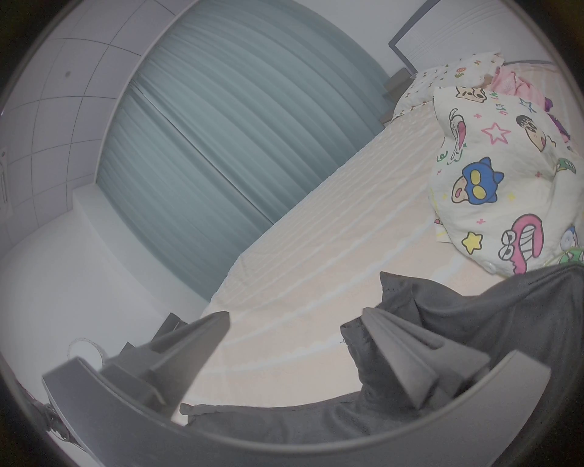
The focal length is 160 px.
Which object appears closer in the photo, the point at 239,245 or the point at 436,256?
the point at 436,256

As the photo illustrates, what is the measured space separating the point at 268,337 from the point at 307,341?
0.323ft

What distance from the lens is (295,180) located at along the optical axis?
4.272ft

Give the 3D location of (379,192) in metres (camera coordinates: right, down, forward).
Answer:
(0.213, -0.101, 0.347)

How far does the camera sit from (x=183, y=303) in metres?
1.766

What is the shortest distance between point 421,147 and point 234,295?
0.809 meters

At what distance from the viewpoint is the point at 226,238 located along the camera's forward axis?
5.222ft

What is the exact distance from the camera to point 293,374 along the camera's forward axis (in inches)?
6.47

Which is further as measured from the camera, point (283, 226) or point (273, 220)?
point (273, 220)

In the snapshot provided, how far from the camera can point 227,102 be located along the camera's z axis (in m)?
1.035

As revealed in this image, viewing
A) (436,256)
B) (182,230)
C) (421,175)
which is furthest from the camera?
(182,230)

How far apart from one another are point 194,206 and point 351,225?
1.619m

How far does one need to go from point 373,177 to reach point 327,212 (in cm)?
18.5

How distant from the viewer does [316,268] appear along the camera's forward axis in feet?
1.053

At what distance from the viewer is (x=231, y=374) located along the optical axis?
23.5 centimetres

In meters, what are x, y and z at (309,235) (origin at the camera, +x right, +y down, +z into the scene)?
(0.054, 0.005, 0.485)

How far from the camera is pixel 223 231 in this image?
156.2 cm

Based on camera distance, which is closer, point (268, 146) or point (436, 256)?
point (436, 256)

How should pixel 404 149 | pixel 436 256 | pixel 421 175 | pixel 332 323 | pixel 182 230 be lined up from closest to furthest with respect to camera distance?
pixel 436 256
pixel 332 323
pixel 421 175
pixel 404 149
pixel 182 230

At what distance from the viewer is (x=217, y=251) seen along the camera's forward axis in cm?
168.1

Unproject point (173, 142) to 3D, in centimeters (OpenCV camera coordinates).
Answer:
(-115.9, -89.9, 117.9)

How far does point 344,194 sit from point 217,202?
1.293 meters

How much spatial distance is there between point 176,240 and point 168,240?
15.2 cm
